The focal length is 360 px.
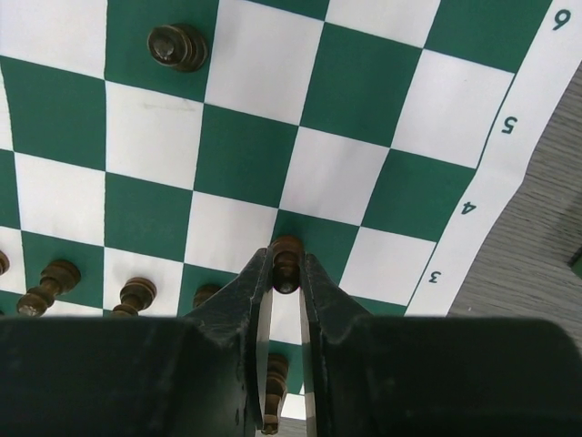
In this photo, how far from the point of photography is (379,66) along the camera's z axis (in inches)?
5.10

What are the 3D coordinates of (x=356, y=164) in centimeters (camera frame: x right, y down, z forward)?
(2.6, -2.2, 14.5)

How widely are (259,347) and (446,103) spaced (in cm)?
11.1

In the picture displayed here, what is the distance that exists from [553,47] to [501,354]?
14.1 centimetres

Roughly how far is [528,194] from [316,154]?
0.308 feet

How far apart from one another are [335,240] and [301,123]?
0.054 metres

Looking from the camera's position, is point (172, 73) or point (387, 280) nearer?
point (172, 73)

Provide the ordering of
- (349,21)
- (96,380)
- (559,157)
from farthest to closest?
(559,157)
(349,21)
(96,380)

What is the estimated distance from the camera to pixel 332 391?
0.188 feet

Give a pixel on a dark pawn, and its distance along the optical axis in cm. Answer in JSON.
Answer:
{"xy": [286, 261], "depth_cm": 14.1}

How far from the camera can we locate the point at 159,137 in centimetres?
14.0

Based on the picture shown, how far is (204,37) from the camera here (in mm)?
125

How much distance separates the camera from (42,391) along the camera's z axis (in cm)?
3.0

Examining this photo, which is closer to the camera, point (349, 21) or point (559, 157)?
point (349, 21)

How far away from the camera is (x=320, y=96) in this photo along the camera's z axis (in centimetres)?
13.4

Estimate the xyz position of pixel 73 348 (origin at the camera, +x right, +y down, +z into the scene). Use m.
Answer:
(-0.020, 0.012, 0.033)

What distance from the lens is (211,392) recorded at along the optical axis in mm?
51

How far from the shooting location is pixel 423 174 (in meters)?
0.147
